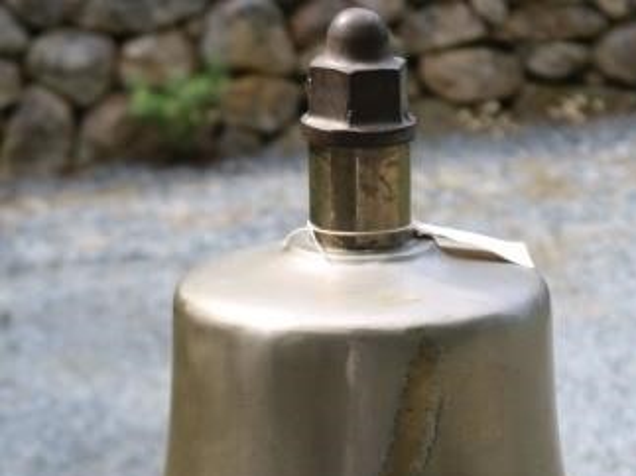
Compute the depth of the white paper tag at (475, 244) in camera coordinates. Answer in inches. 65.2
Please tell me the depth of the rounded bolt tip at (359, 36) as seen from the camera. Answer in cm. 157.3
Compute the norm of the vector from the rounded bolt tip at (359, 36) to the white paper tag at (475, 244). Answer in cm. 15.0
